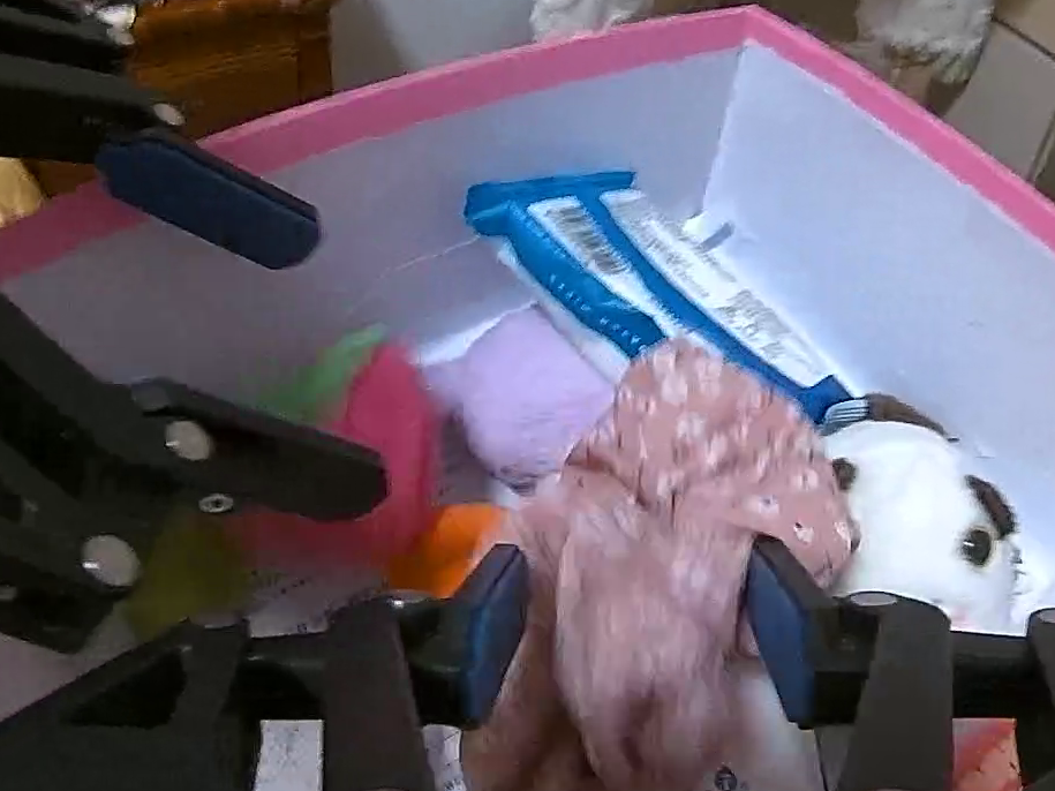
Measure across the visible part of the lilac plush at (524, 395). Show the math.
Physical size: about 4.2 cm
Endpoints: (463, 437), (582, 356)
Apparent size = sqrt((582 - 463)^2 + (437 - 356)^2) = 144 px
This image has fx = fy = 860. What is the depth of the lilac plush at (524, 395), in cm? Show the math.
Distance from the camera = focal length * physical size / apparent size = 860 * 4.2 / 144 = 25.1 cm
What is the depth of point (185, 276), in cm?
20.1
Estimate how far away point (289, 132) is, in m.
0.198
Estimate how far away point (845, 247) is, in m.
0.286
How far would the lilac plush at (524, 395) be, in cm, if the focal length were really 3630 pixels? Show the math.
Distance from the camera = focal length * physical size / apparent size = 3630 * 4.2 / 144 = 105.9 cm
